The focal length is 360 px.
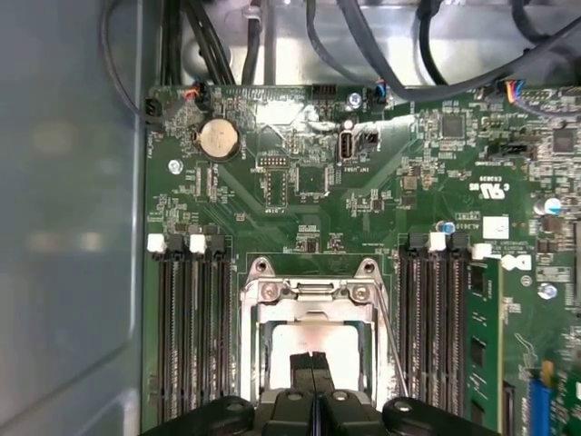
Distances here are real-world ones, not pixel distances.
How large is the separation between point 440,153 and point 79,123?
0.168 metres

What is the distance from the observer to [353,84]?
0.628 feet

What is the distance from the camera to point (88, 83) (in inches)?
5.62

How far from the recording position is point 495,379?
15.5cm

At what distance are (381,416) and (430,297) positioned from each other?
0.094 meters

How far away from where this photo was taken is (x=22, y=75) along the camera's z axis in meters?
0.108

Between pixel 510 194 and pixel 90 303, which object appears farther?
pixel 510 194

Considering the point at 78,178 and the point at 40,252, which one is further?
the point at 78,178

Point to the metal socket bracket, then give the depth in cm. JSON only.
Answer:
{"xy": [309, 292], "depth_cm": 18.2}

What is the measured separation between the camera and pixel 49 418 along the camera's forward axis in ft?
0.401

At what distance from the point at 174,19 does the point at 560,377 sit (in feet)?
0.902

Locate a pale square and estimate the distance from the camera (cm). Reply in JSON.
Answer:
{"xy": [338, 347], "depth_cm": 17.9}

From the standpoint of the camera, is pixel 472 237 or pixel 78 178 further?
pixel 472 237

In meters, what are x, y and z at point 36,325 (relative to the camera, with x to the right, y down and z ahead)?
(-0.082, 0.034, 0.116)

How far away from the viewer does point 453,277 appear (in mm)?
181

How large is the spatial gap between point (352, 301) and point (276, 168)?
79 millimetres

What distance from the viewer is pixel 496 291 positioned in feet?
0.510

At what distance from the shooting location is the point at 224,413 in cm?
9.9

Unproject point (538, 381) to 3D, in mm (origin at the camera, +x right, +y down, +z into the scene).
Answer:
(127, 81, 181)
